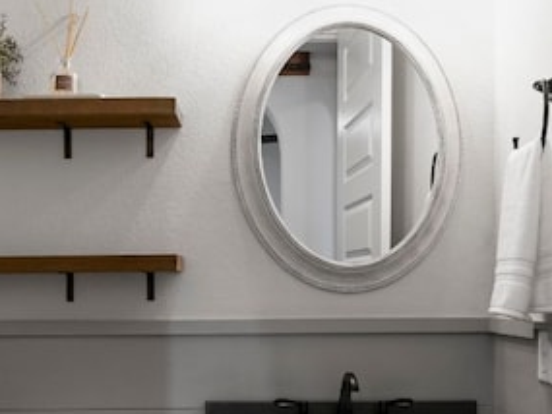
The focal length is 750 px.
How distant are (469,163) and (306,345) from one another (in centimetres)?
69

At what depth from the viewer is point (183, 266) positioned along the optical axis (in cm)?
204

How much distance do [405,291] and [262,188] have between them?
1.61 ft

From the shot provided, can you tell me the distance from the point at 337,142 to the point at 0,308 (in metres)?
1.03

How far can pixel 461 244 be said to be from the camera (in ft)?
6.96

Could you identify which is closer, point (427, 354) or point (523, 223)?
point (523, 223)

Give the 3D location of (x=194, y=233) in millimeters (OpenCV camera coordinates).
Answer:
(-226, 74, 2066)

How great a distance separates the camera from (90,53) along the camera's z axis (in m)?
2.09

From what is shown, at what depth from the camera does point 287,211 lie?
207 cm

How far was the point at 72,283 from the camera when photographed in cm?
202

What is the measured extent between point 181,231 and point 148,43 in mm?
527

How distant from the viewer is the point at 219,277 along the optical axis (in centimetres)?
206

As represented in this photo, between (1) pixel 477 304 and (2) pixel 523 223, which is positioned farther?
(1) pixel 477 304

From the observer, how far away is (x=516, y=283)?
62.3 inches

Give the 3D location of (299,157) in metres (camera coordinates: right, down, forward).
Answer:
(0.06, -0.13, 2.08)

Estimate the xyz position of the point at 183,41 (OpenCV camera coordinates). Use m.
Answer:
(-0.26, -0.45, 2.11)

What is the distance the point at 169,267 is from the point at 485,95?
1003mm

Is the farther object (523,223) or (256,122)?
(256,122)

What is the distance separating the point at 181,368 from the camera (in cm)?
203

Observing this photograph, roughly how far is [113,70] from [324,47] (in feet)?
1.92

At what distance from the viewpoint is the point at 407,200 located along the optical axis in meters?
2.09
